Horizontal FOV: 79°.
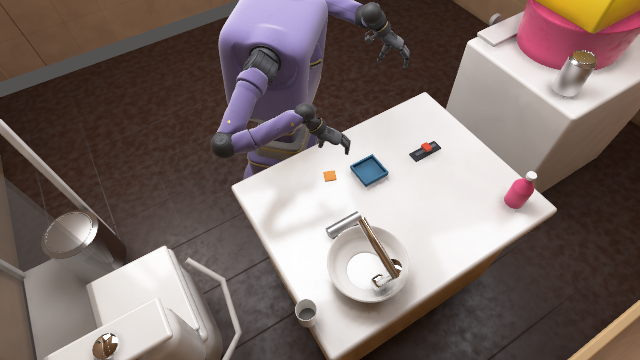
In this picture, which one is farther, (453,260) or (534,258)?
(534,258)

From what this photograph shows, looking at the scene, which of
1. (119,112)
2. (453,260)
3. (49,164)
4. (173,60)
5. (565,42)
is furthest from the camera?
(173,60)

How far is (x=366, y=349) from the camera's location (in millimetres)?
1796

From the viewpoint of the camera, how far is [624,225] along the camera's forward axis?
2295 millimetres

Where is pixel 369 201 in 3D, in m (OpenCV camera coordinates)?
(0.198, 0.086, 1.567)

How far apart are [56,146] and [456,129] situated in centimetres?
269.2

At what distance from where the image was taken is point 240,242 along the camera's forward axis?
2.31m

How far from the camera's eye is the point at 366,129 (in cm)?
178.6

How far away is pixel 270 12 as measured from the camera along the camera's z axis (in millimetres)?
1478

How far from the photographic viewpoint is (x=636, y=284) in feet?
6.87

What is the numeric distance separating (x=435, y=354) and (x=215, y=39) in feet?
9.79

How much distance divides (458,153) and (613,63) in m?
0.91

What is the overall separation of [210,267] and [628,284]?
7.486 feet

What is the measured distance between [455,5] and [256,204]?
120.83 inches

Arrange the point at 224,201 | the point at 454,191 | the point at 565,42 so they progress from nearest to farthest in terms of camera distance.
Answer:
1. the point at 454,191
2. the point at 565,42
3. the point at 224,201

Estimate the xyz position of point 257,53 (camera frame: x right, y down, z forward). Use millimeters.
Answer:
(-217, -439, 1357)

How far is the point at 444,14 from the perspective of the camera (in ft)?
11.64

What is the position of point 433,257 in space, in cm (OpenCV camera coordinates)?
(41.3, 28.2, 142.3)

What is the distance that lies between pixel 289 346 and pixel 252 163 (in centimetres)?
95.5

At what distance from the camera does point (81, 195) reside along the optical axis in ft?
8.32

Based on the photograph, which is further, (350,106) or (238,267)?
(350,106)

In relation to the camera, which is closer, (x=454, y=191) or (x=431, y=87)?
(x=454, y=191)

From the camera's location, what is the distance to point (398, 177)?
1.63 meters
